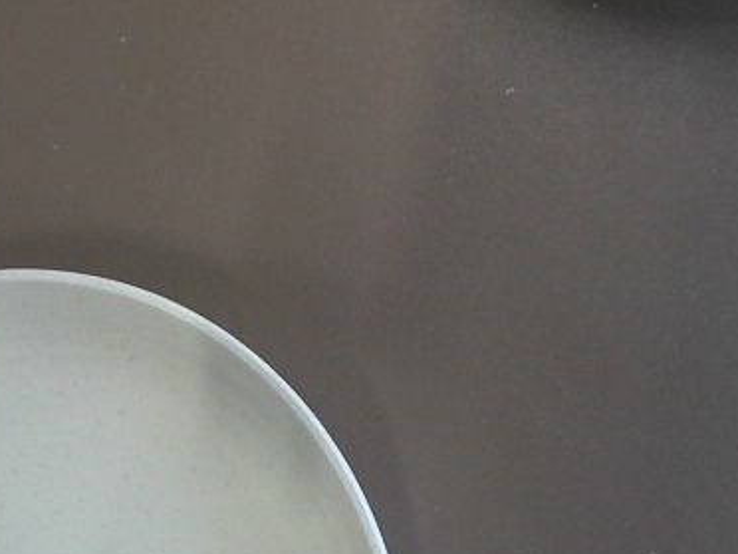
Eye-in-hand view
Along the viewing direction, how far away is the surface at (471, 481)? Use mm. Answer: 239 millimetres.
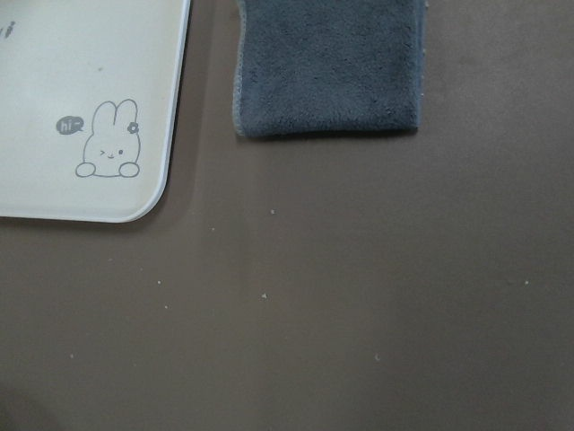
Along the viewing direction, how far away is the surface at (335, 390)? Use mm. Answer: 250 millimetres.
